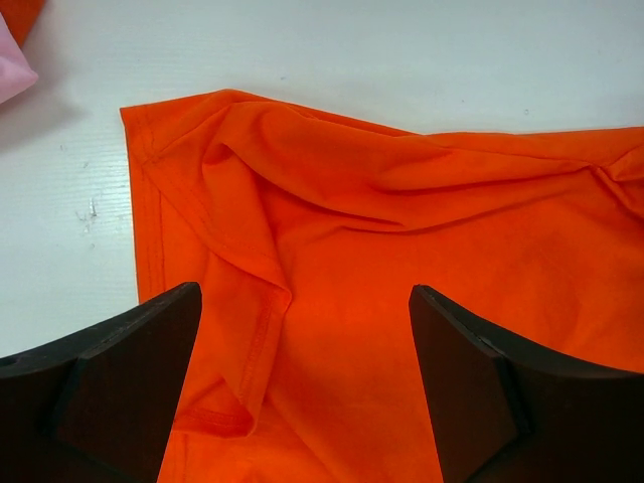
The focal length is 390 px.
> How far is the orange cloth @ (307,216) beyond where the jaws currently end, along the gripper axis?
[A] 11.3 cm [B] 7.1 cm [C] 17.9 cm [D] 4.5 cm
[A]
